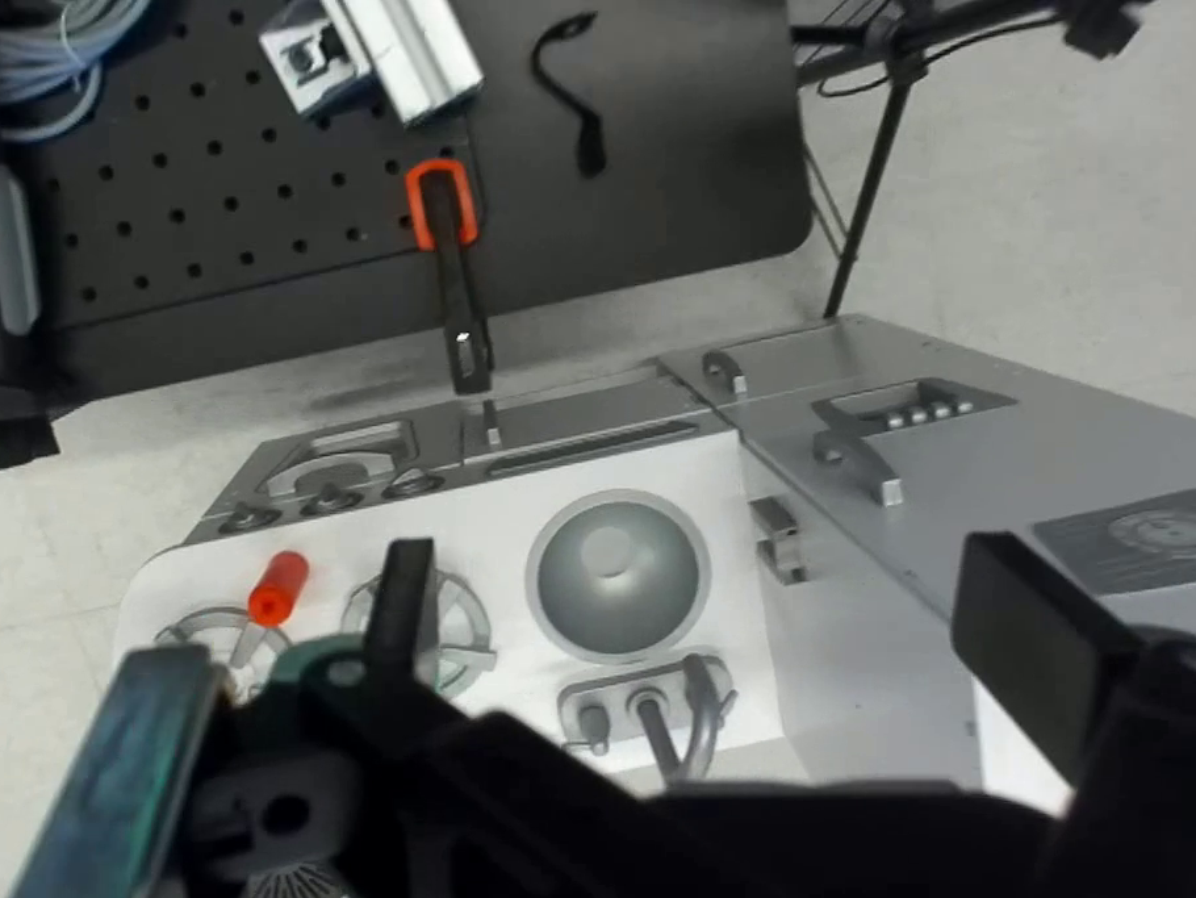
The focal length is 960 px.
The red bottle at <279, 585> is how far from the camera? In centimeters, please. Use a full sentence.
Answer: The range from the camera to the red bottle at <279, 585> is 76.2 cm.
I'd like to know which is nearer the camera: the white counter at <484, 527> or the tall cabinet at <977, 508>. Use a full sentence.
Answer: For the white counter at <484, 527> versus the tall cabinet at <977, 508>, closer to the camera is the tall cabinet.
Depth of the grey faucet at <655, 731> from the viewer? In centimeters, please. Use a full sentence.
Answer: The camera sees the grey faucet at <655, 731> at a depth of 84.9 cm.
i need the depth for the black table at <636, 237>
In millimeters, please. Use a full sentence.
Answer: From the viewpoint of this photo, the black table at <636, 237> is 463 mm away.
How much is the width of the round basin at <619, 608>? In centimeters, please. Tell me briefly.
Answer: In reality, the round basin at <619, 608> is 15.8 cm wide.
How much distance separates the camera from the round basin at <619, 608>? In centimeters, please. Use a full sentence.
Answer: The round basin at <619, 608> appears at a camera distance of 87.4 cm.
